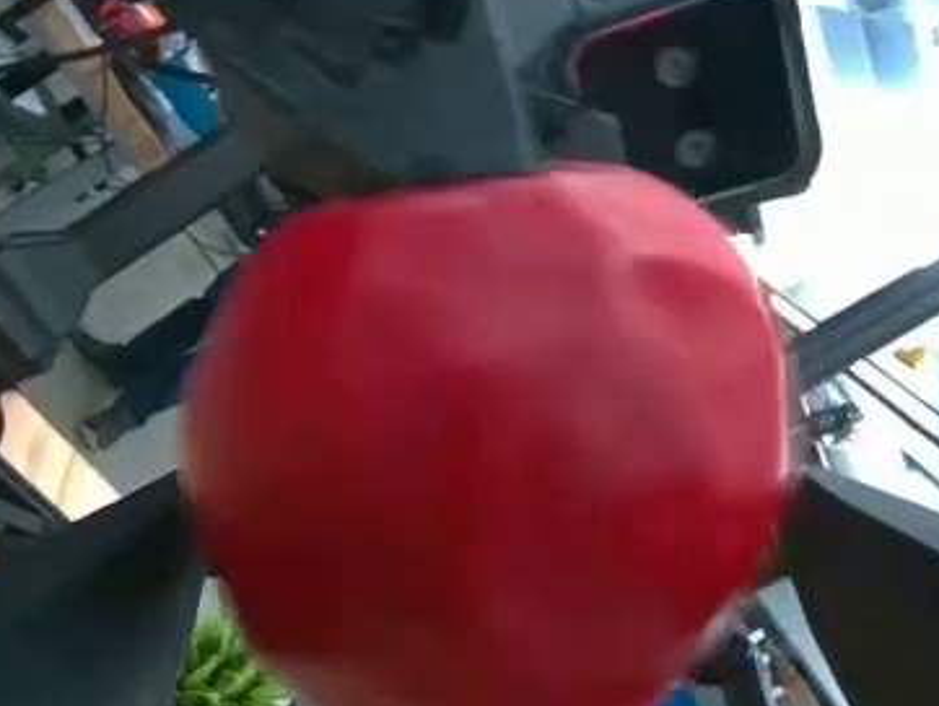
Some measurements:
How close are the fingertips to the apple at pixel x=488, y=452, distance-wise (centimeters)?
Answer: The apple at pixel x=488, y=452 is 3.5 cm away.
